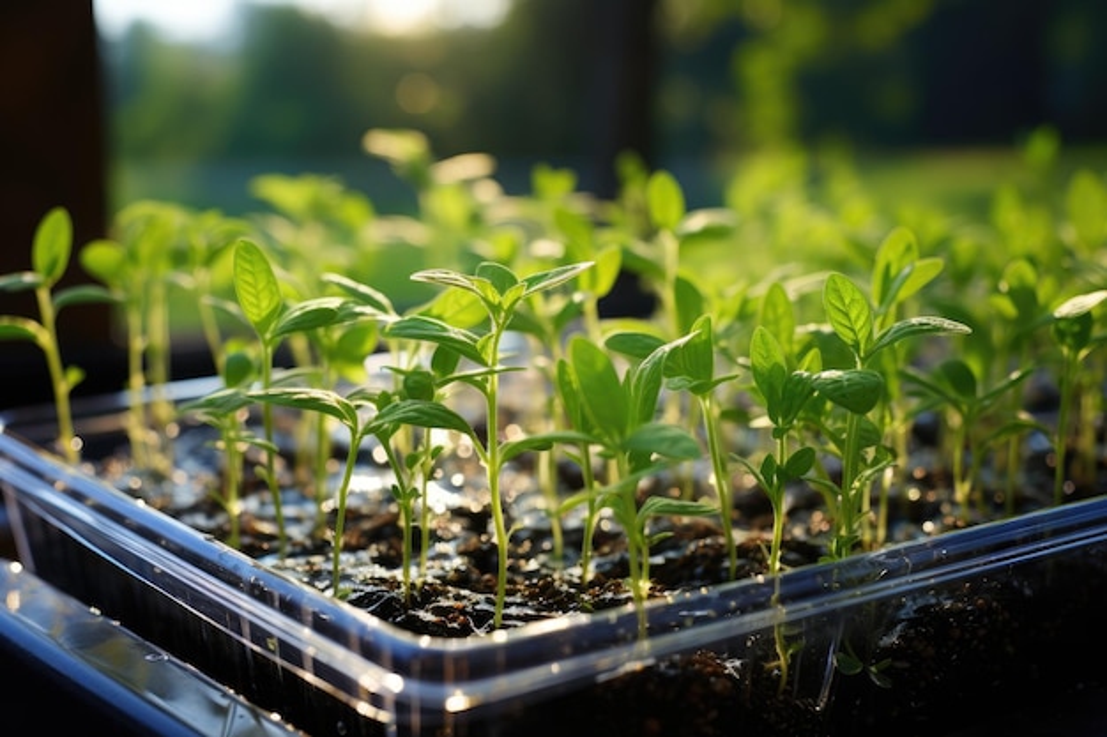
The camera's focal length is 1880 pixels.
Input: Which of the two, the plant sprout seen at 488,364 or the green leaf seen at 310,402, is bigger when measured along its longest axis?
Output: the plant sprout
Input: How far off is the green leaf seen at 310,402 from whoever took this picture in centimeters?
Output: 42.5 cm
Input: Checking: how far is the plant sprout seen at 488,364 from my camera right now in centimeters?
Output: 43.3 cm
